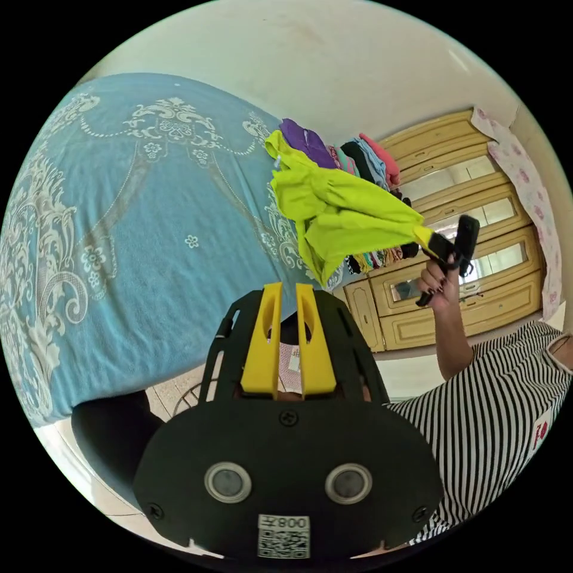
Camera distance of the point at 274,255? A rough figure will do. Estimated at 42 centimeters.
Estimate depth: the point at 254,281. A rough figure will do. The depth is 36 centimeters.
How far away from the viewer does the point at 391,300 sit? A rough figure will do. I'd estimate 144 centimeters.
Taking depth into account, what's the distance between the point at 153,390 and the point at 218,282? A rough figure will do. Estimated: 75 centimeters.
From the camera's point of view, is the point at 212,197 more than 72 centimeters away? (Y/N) N
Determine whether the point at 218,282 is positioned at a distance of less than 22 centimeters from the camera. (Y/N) N
